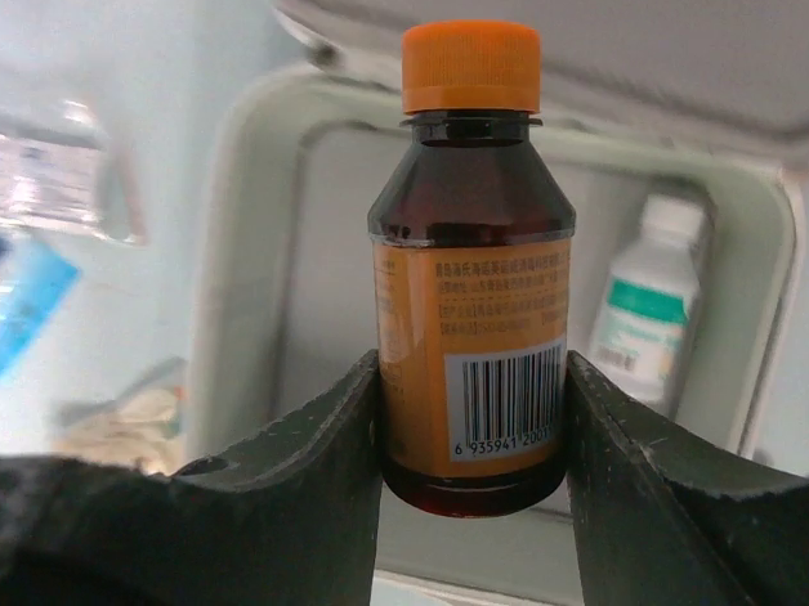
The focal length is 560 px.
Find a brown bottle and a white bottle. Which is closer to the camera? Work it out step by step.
Brown bottle: pixel (470, 220), depth ≈ 10.1 cm
White bottle: pixel (652, 291), depth ≈ 27.3 cm
Compare the depths: 10.1 < 27.3
Closer to the camera: brown bottle
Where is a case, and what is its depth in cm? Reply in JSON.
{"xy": [702, 85], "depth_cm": 21.7}
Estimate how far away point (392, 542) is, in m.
0.279
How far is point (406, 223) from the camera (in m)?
0.105
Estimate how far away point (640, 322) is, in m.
0.274
